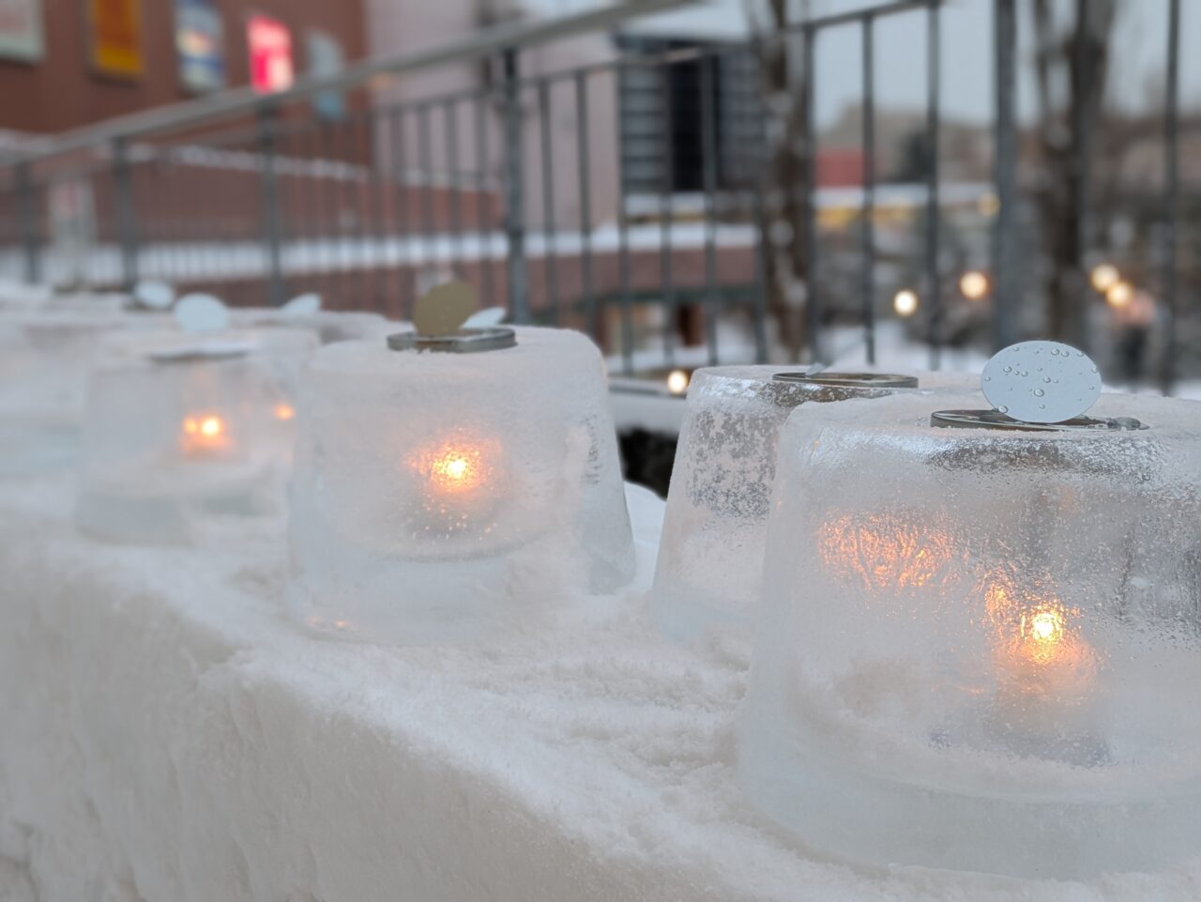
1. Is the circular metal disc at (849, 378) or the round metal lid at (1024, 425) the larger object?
That's the round metal lid.
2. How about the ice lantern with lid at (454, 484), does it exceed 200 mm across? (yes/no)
yes
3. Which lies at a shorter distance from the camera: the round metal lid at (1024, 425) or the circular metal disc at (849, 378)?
Closer: the round metal lid
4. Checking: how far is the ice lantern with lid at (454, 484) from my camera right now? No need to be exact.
Around 1279 mm.
